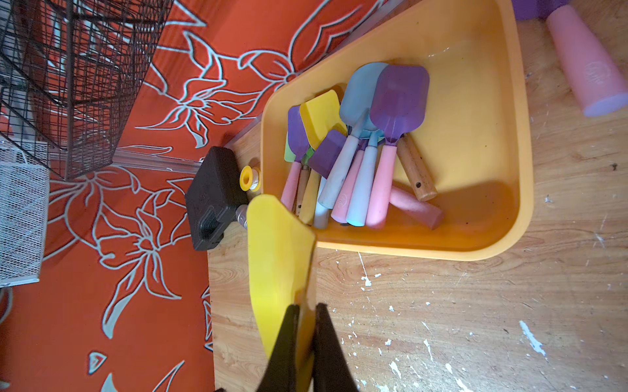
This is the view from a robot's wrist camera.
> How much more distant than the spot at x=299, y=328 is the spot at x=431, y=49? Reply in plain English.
The distance from the camera to the spot at x=431, y=49 exceeds that to the spot at x=299, y=328 by 19.8 centimeters.
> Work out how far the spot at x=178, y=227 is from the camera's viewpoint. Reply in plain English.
The camera sees the spot at x=178, y=227 at a depth of 72.3 centimeters.
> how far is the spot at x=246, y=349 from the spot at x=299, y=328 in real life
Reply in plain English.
The spot at x=299, y=328 and the spot at x=246, y=349 are 58.0 centimeters apart.
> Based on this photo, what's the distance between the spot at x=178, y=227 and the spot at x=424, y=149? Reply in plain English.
The distance separating the spot at x=178, y=227 and the spot at x=424, y=149 is roughly 74.0 centimeters.
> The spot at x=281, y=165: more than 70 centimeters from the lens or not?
No
